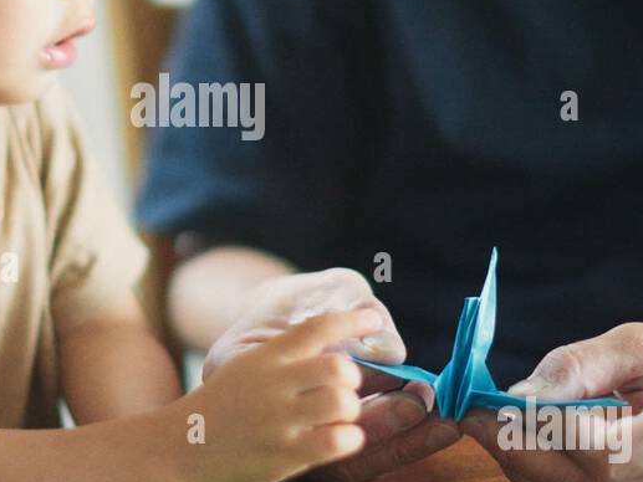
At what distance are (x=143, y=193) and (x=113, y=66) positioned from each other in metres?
0.18

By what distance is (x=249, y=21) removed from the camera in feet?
3.79

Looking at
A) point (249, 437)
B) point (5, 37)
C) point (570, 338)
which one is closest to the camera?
point (249, 437)

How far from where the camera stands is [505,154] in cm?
112

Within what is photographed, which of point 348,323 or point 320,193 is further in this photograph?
point 320,193

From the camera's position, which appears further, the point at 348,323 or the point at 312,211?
the point at 312,211

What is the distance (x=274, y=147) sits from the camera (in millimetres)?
1135

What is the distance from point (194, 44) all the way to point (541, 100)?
27cm

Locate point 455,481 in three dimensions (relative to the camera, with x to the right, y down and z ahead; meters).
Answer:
(0.07, 0.12, 0.75)

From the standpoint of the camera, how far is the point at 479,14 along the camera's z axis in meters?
1.16

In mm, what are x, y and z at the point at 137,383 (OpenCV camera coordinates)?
(-109, 84, 876)

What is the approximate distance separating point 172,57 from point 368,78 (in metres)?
0.16

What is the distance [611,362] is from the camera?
0.71 metres

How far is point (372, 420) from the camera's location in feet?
2.33

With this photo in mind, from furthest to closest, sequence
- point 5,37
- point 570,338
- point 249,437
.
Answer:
point 570,338 > point 5,37 > point 249,437

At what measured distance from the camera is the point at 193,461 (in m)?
0.63

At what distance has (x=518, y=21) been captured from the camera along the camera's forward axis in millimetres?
1145

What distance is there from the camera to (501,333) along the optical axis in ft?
3.66

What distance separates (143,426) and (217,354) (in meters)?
0.14

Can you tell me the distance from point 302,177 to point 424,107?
0.11 metres

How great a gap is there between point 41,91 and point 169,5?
0.44m

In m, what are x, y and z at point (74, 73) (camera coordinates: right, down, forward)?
(-0.30, -0.20, 1.80)

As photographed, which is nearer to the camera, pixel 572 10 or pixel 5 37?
pixel 5 37
